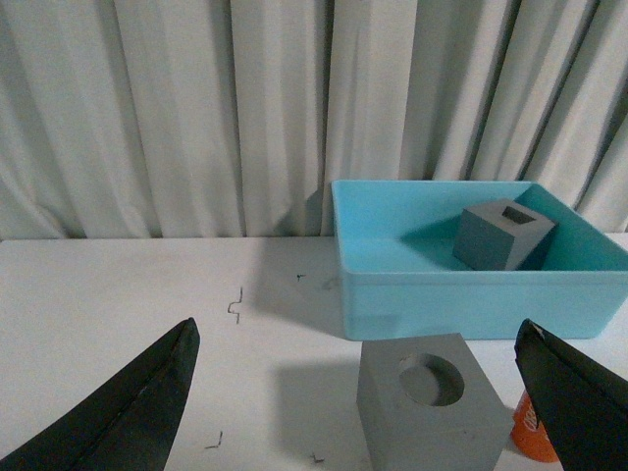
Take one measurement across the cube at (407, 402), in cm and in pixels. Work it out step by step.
Physical size ≈ 12.1 cm
Endpoints: (357, 402), (500, 402)
Size in the image = 500 − 357 = 143 px
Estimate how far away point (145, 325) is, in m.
0.466
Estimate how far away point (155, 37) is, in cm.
45.7
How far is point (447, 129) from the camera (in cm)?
55.2
